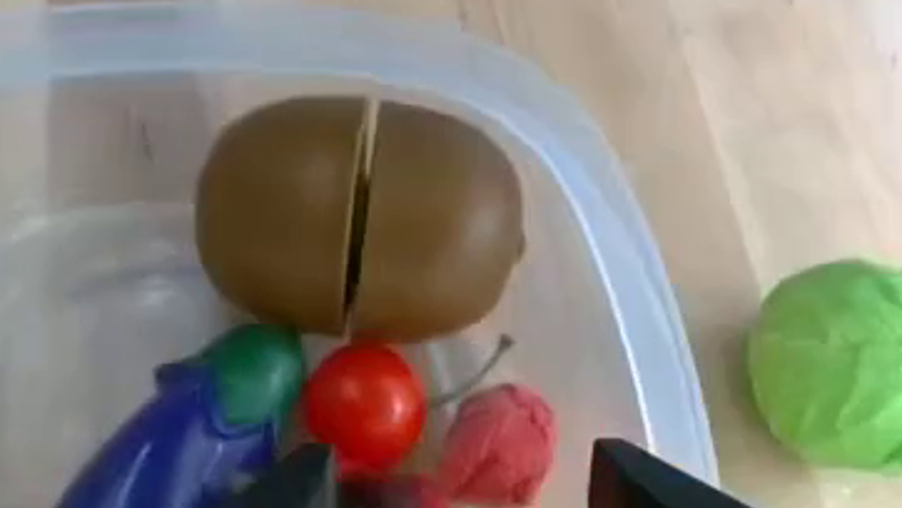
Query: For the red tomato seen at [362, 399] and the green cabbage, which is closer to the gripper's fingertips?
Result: red tomato
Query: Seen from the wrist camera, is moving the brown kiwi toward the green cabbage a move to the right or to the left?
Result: right
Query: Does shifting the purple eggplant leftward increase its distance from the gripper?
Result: yep
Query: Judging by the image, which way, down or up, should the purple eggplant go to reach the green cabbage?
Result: up
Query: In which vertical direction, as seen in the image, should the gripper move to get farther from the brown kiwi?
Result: down
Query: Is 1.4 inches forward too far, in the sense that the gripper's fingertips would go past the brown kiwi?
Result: nope
